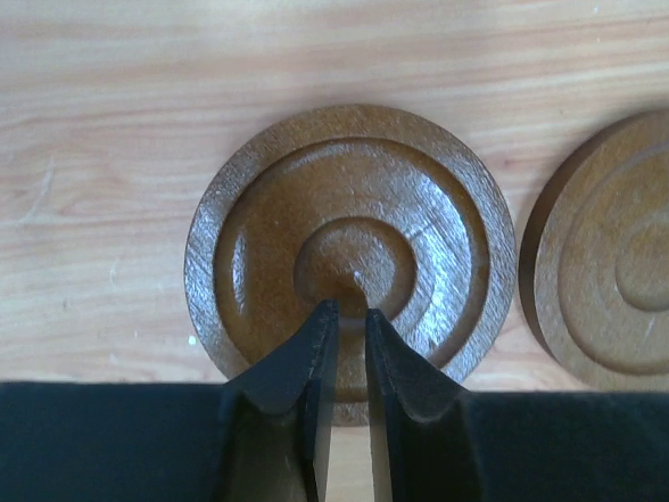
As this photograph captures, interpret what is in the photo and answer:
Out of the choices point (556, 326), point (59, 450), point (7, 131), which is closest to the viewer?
point (59, 450)

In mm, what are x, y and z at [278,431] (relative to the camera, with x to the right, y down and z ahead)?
(-6, 18, 45)

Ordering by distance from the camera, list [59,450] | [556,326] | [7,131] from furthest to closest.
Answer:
1. [556,326]
2. [7,131]
3. [59,450]

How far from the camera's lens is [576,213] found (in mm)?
150

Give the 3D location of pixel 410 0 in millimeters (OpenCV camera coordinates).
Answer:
(24, -78, 138)

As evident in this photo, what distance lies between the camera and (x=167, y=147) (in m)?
0.14

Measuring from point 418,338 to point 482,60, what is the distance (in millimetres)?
96

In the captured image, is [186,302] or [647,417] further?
[186,302]

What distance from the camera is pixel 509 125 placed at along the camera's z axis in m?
0.15

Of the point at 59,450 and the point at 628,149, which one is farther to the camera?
the point at 628,149

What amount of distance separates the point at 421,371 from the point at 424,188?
7.2 cm

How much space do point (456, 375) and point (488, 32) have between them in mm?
117

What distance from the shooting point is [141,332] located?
6.09 inches

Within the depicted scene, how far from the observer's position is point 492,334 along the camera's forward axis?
155mm

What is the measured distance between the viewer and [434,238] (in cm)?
14.9

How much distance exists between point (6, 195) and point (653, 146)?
0.21 meters

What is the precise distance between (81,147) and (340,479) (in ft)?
0.50

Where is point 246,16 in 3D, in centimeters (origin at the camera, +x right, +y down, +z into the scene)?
(-2.7, -7.1, 13.5)

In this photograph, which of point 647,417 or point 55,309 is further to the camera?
point 55,309

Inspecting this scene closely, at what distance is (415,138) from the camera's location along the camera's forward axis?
13.8 centimetres

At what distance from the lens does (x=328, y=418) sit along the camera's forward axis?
0.12 m

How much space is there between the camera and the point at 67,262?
0.482 ft

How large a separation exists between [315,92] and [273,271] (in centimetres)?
5.9
